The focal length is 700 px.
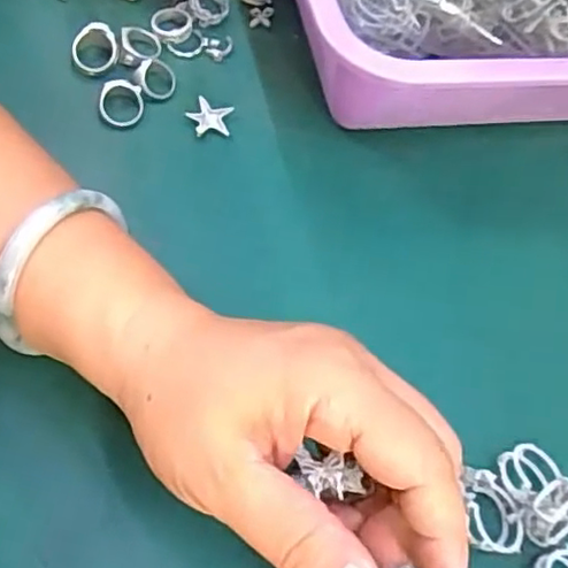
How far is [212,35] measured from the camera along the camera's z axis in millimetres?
384

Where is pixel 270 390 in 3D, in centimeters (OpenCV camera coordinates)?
(-0.5, 3.0, 21.5)

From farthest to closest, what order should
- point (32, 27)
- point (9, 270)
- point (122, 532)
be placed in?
1. point (32, 27)
2. point (122, 532)
3. point (9, 270)

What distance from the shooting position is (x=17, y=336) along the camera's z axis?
25.5 cm

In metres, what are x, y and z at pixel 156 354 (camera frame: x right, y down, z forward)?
(-0.042, 0.022, 0.227)

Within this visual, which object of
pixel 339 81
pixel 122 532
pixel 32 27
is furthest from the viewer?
pixel 32 27

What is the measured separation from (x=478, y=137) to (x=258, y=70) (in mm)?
127

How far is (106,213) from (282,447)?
0.112 metres

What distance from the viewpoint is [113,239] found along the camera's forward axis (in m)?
0.261

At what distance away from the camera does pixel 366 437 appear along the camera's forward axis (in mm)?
214

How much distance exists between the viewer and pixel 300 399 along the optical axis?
216 millimetres

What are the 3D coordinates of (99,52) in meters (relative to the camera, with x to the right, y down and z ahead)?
(-0.101, -0.126, 0.360)

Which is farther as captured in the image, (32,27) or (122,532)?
(32,27)

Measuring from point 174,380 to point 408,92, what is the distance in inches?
6.81

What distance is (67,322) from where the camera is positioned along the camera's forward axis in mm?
239

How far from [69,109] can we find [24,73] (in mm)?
33

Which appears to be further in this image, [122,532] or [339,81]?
[339,81]

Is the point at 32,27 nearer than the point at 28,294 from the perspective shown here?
No

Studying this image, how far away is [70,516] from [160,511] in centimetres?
3.4

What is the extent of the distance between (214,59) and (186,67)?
17 mm

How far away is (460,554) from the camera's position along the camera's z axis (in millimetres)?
217

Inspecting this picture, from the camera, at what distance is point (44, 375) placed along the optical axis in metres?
0.287

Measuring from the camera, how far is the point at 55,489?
0.273 m
